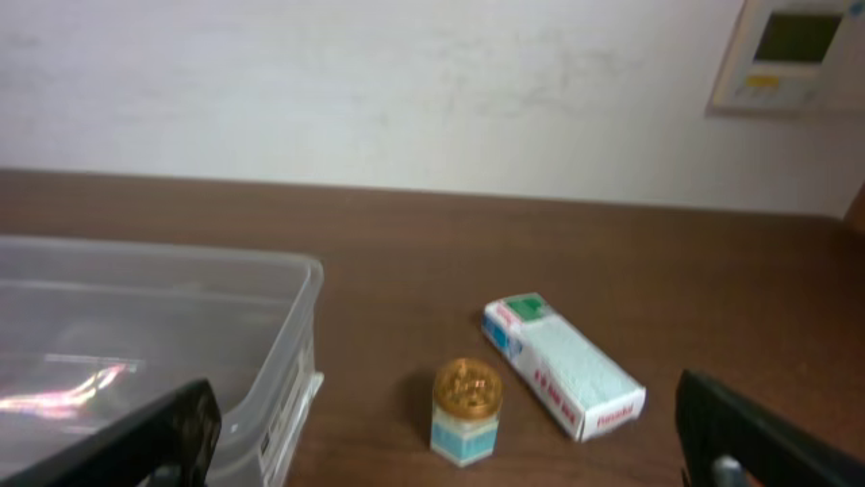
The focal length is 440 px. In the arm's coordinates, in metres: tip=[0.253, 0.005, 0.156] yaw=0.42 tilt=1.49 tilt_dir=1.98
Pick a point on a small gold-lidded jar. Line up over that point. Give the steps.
Small gold-lidded jar: at (466, 390)
Where the gripper would land: below the image
Offset right in the image ≈ 0.027 m
Offset up in the image ≈ 0.110 m
Image right, in the arm's axes = (cos(yaw), sin(yaw)) = (cos(0.42), sin(0.42)) = (0.913, 0.408)
Image up, in the arm's axes = (-sin(yaw), cos(yaw)) = (-0.408, 0.913)
Move = offset right * image right + offset up * image up = 0.027 * (0.913, 0.408) + 0.110 * (-0.408, 0.913) = (-0.020, 0.111) m
New position = tip + move = (0.253, 0.005) + (-0.020, 0.111) = (0.233, 0.116) m
Length of the move = sqrt((-0.020)^2 + 0.111^2) = 0.113 m
Lined up before moving (within 0.02 m)? 0.113 >= 0.02, so no
